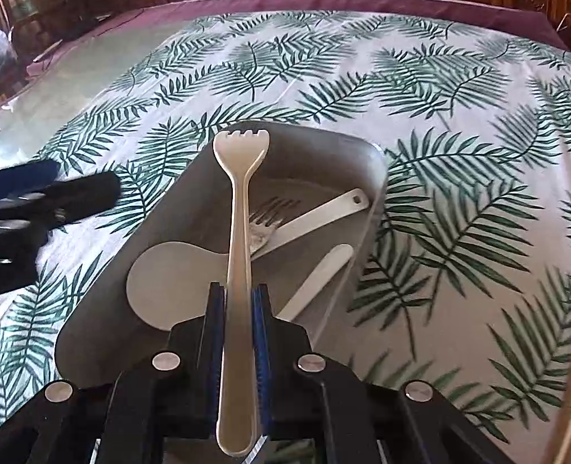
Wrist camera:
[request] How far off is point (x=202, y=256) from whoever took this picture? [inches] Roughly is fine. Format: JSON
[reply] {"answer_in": 8}
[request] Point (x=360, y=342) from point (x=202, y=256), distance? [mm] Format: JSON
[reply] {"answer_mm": 109}
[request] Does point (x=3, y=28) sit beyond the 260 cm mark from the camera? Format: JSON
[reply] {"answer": false}
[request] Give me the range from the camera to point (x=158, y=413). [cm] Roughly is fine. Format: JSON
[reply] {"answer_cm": 7}
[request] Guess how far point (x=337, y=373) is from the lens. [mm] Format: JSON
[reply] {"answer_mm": 80}
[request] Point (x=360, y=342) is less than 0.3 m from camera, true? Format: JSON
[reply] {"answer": true}
